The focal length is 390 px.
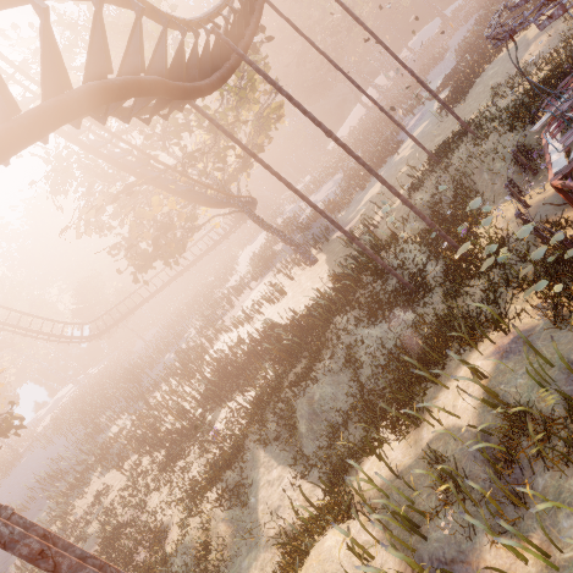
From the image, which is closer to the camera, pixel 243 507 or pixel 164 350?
pixel 243 507

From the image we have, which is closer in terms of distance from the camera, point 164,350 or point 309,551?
point 309,551

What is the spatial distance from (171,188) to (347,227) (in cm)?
1198

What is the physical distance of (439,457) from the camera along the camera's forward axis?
7.67 m

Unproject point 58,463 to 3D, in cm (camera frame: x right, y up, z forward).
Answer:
(-1833, -1438, 3287)

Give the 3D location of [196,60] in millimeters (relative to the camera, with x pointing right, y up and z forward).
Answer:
(-2107, 5352, 9503)

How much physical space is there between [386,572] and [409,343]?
6618mm

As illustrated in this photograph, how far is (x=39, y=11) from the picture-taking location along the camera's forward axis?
17.3 ft

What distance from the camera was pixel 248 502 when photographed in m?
12.1

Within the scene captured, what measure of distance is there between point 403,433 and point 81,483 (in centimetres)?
2532

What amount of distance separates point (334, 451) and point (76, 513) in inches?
719

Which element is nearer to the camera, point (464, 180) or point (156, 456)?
point (464, 180)

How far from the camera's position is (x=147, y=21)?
22.9 metres

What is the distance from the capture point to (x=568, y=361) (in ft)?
21.0

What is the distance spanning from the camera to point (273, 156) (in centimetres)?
6651

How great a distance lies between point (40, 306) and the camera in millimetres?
55573

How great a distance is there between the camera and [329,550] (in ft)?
25.8

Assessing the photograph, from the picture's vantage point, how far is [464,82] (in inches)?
942

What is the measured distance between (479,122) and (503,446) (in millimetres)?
15159

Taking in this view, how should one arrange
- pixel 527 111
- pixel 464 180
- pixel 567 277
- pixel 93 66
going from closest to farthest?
pixel 93 66 < pixel 567 277 < pixel 527 111 < pixel 464 180

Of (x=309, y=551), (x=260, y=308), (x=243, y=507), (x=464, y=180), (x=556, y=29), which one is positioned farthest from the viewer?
(x=260, y=308)

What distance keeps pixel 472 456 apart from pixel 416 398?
2733mm

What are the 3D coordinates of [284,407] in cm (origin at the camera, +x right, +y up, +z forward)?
(-4, -425, 1366)
